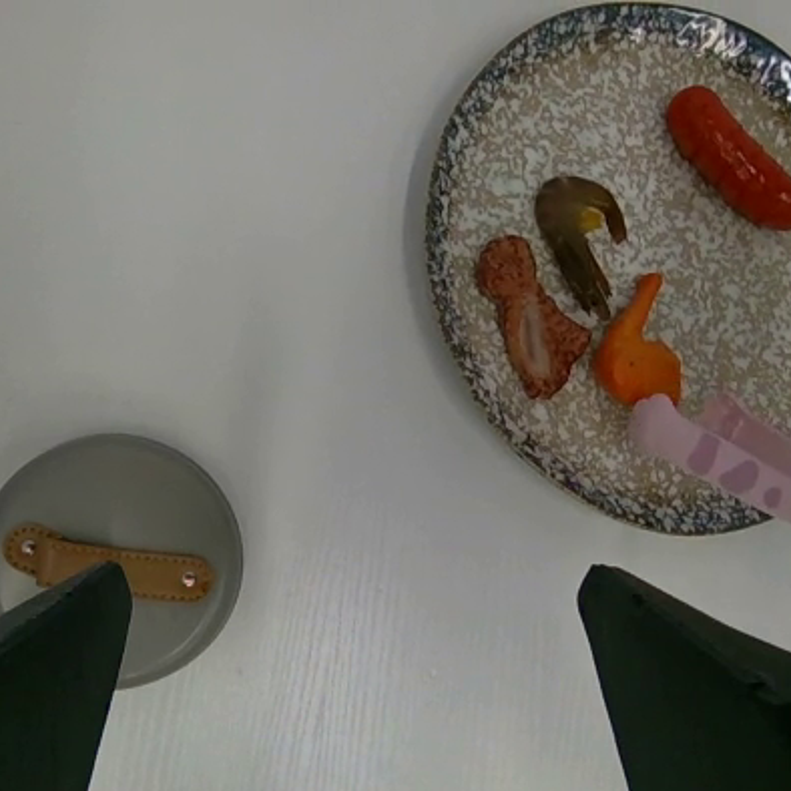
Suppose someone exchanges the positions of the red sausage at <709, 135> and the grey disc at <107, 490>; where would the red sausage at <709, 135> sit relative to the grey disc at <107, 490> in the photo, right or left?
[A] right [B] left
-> [B]
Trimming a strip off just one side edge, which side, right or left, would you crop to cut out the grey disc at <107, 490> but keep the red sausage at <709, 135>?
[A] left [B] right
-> [A]
